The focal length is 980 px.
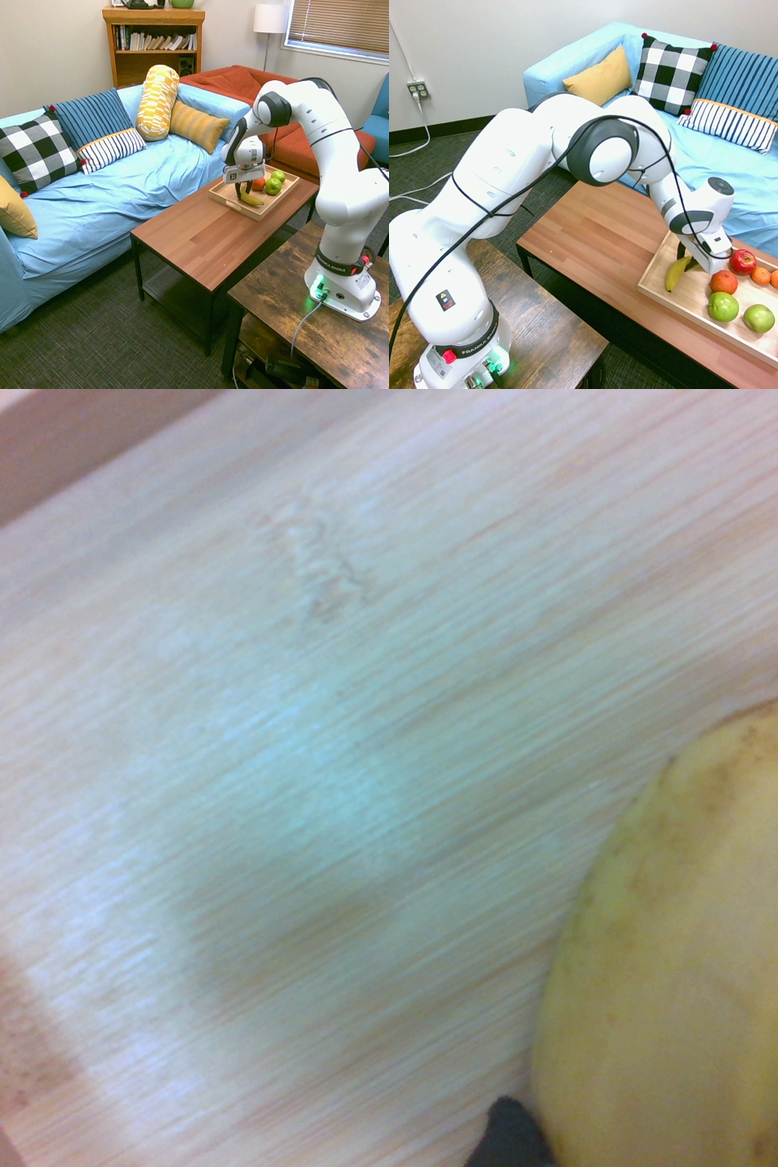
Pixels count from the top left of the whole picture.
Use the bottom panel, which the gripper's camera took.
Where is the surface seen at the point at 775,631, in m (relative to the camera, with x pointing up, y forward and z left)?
(0.015, 0.102, -0.040)

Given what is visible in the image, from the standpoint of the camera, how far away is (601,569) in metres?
0.101

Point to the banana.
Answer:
[719, 940]

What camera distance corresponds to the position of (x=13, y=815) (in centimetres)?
10.4

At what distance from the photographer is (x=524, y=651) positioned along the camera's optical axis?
102 mm

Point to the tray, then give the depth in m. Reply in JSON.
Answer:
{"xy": [281, 762], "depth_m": 0.104}

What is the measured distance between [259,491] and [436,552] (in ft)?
0.062

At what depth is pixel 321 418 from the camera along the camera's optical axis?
9.9 cm

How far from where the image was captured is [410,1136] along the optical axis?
0.110 m

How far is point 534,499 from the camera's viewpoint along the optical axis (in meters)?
0.100

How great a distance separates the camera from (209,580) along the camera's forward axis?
10.1cm

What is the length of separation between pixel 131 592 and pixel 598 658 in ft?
0.159

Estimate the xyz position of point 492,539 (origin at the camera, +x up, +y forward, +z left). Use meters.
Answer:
(0.024, 0.100, -0.011)

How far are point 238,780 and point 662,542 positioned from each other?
0.050m

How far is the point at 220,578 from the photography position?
0.101 meters

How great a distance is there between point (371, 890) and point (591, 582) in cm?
4.0
